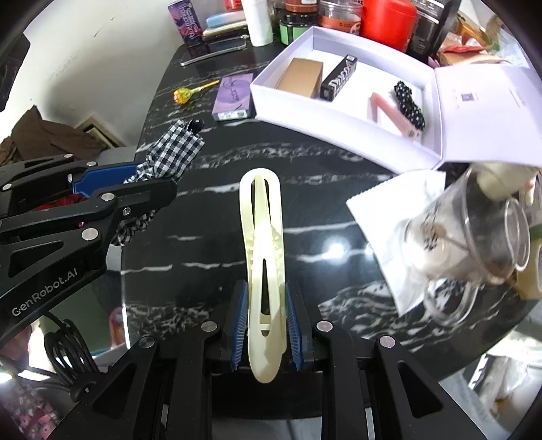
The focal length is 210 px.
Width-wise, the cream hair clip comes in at 2.1 cm.
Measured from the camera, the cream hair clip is 11.0 cm away.
